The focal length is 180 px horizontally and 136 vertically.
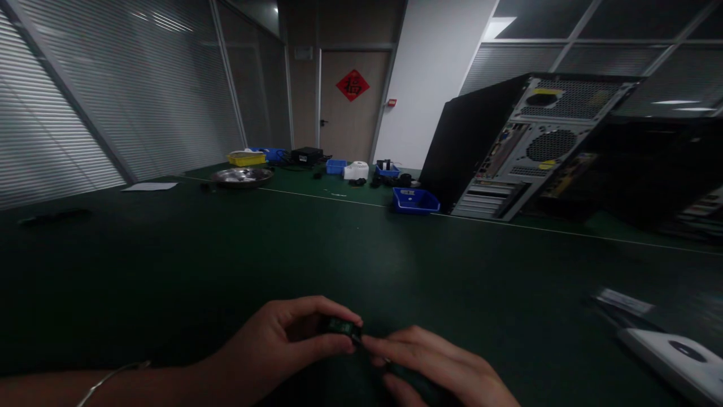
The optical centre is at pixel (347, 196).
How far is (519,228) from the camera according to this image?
54.4 cm

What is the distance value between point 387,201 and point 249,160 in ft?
2.442

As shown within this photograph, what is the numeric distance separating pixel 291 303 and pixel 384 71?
324.6 centimetres

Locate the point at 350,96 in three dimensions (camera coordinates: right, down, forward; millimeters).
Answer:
(43, -2077, 2739)

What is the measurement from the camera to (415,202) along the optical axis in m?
0.583

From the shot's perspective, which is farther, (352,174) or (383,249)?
(352,174)

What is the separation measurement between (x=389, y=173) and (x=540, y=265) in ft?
2.180

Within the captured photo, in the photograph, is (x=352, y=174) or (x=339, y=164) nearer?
(x=352, y=174)

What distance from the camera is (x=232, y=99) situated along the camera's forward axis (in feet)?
6.293

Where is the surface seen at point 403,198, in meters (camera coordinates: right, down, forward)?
(0.185, 0.009, 0.579)

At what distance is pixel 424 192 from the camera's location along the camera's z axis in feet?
1.896

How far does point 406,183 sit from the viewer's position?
2.413 feet

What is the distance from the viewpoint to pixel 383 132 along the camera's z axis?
9.568 feet

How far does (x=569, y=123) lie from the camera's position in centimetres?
35.2

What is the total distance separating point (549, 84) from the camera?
0.316 m

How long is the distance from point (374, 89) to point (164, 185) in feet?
9.906

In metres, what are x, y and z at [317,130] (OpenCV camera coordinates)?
(-0.534, -1.593, 3.170)

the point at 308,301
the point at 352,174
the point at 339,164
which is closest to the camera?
the point at 308,301

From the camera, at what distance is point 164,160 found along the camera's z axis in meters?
1.675

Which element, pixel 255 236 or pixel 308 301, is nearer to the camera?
pixel 308 301

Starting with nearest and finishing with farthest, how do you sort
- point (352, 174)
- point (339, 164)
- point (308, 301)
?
point (308, 301) → point (352, 174) → point (339, 164)

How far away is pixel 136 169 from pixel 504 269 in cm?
253.4

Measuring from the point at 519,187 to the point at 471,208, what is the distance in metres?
0.127
